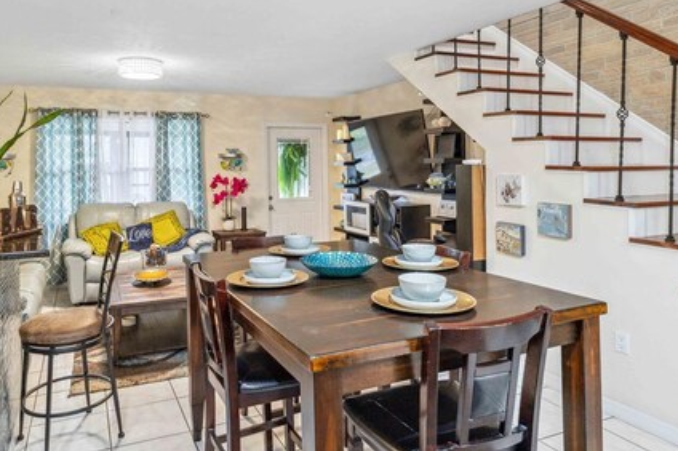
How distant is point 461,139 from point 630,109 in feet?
4.60

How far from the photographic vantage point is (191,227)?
19.2ft

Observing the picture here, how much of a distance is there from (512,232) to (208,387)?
2.23 meters

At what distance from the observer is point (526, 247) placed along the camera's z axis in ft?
11.0

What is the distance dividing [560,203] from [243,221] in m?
4.09

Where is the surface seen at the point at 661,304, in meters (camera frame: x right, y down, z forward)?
(1.58, 0.38, 2.71)

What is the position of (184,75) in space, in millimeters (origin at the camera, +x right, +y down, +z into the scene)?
(-1647, -1596, 4952)

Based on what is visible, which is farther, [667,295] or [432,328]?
[667,295]

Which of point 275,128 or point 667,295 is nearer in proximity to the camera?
point 667,295

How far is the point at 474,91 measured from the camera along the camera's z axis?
3.56 m

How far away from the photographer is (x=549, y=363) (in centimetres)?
348

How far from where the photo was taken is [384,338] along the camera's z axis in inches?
53.6

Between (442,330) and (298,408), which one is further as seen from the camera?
(298,408)

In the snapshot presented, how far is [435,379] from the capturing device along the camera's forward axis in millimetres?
1307

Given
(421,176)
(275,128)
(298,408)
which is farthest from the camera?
(275,128)

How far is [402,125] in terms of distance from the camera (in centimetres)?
530

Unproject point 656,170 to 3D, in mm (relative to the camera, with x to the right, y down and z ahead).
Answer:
(1964, -365, 3343)

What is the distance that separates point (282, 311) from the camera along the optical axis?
158 centimetres

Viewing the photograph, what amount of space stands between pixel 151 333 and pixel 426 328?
321cm

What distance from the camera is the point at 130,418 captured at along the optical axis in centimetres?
270

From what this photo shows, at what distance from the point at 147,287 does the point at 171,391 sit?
0.90m

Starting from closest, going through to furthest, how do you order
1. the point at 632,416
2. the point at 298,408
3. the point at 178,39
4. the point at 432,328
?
the point at 432,328
the point at 298,408
the point at 632,416
the point at 178,39

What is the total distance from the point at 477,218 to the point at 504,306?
253 centimetres
